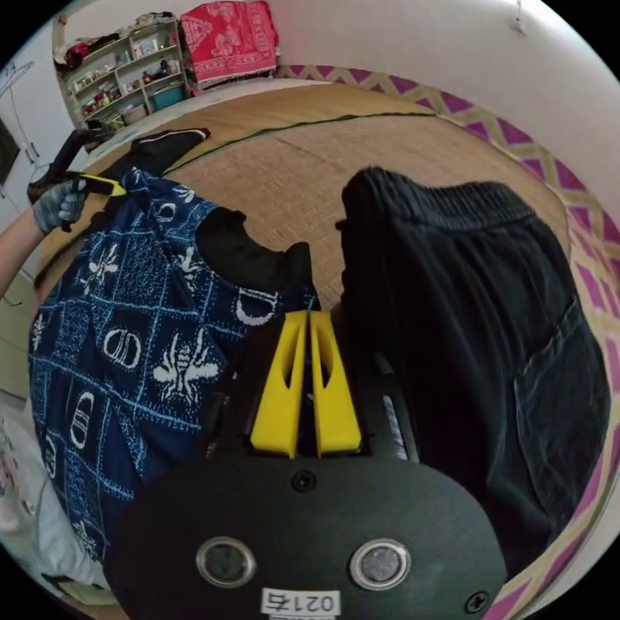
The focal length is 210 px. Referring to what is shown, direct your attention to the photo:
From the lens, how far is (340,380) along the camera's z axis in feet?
0.25

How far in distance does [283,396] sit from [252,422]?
0.047 ft

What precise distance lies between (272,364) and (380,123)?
2.914 feet

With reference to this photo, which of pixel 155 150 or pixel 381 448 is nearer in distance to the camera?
pixel 381 448

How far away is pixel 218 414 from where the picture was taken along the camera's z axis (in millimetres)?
65

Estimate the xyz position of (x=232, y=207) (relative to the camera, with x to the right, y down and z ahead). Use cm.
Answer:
(-12.7, -17.0, 32.4)

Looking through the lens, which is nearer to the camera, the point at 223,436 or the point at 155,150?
the point at 223,436

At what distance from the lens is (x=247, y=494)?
0.129 ft

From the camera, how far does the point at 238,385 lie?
7.5 cm

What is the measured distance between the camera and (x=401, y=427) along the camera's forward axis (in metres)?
0.06

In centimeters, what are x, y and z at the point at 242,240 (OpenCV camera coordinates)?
(-9.1, -9.3, 27.4)

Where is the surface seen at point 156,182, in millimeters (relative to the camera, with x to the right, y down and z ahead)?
(-270, -227, 285)

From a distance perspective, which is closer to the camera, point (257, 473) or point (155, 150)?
point (257, 473)

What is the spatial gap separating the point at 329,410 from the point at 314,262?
22.1 cm

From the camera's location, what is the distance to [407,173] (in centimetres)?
40.3

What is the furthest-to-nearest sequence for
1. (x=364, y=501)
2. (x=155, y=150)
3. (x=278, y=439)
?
(x=155, y=150) > (x=278, y=439) > (x=364, y=501)

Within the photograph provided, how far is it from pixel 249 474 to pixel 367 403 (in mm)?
44

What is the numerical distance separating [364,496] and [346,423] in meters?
0.03

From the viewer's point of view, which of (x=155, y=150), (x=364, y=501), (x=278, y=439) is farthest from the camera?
(x=155, y=150)

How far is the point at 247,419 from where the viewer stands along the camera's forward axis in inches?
2.50

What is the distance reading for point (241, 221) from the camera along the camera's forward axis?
0.30 m

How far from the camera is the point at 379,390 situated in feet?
0.24

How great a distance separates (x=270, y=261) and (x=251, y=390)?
0.672ft
